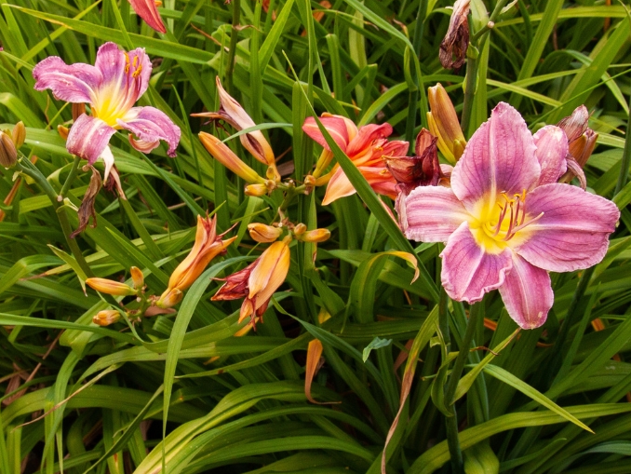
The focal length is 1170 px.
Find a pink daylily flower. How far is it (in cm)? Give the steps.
Location: (511, 219)
Edge pixels: (466, 143), (550, 310)
Span in pixels = √((550 − 466)² + (310 − 143)²) = 187 px
True span ≈ 12.2 cm
Distance from the camera = focal length × true span / span in pixels = 1170 × 12.2 / 187 = 76.3 cm
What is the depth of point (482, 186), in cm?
77.2
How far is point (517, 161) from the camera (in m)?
0.770
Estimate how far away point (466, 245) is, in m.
0.759
